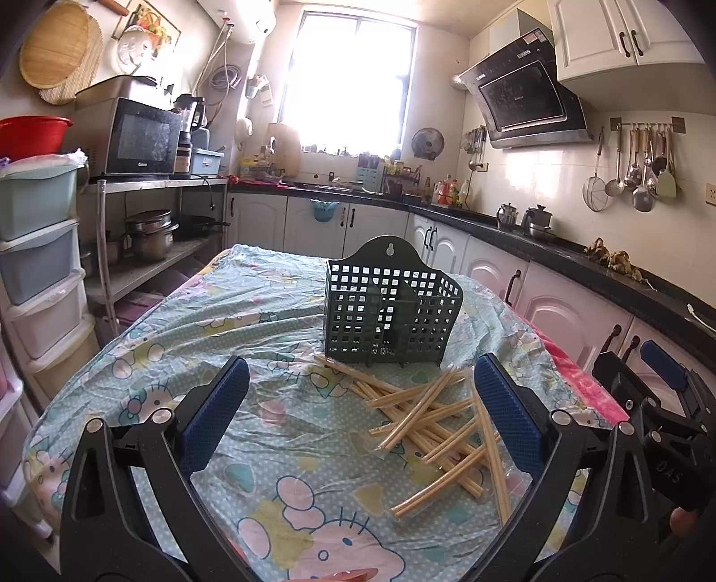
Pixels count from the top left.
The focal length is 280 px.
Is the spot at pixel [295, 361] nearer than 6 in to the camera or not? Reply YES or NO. NO
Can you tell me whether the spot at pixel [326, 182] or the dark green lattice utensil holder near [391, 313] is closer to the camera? Pretty sure it's the dark green lattice utensil holder near [391, 313].
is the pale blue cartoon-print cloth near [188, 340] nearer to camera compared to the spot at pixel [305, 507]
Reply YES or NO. NO
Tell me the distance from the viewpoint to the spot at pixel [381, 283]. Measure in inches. Approximately 15.3 in.
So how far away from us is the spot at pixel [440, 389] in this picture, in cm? It's roughly 29.7 cm from the lens.
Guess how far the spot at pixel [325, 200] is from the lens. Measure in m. Its depth is about 1.688 m.
